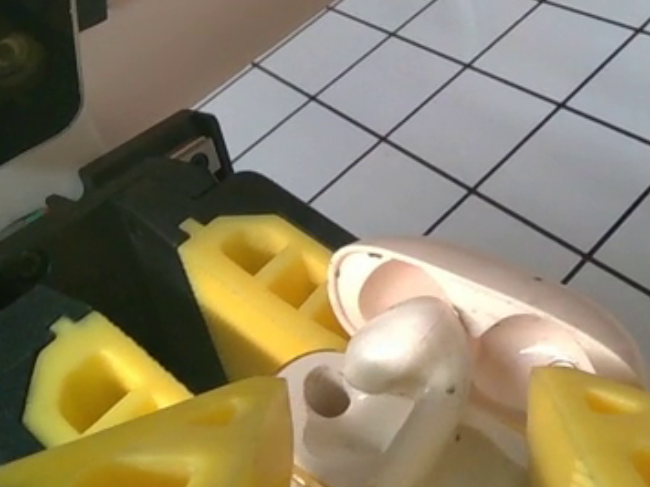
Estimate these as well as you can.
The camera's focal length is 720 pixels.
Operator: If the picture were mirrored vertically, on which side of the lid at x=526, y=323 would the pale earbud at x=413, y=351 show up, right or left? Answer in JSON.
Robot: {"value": "left"}
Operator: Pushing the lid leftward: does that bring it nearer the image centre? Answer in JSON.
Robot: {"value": "yes"}
